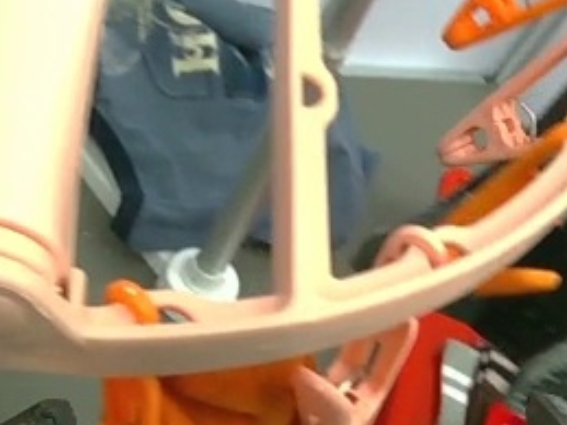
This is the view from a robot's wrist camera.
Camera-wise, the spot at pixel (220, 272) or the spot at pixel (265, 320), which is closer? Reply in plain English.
Looking at the spot at pixel (220, 272) and the spot at pixel (265, 320), the camera sits closer to the spot at pixel (265, 320).
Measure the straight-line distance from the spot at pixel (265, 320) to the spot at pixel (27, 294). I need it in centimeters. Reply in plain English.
The straight-line distance between the spot at pixel (265, 320) and the spot at pixel (27, 294) is 5 cm.
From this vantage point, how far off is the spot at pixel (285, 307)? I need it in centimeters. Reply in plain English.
The distance from the camera to the spot at pixel (285, 307) is 16 cm.
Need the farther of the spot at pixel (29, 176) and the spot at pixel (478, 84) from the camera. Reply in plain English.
Of the spot at pixel (29, 176) and the spot at pixel (478, 84), the one sitting further away is the spot at pixel (478, 84).
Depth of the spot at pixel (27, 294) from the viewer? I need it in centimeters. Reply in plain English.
The spot at pixel (27, 294) sits 13 cm from the camera.
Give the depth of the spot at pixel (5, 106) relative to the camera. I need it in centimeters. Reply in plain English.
The camera is separated from the spot at pixel (5, 106) by 15 cm.
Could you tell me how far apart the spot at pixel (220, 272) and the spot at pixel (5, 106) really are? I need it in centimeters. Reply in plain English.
Measured in 3D, the distance from the spot at pixel (220, 272) to the spot at pixel (5, 106) is 48 cm.
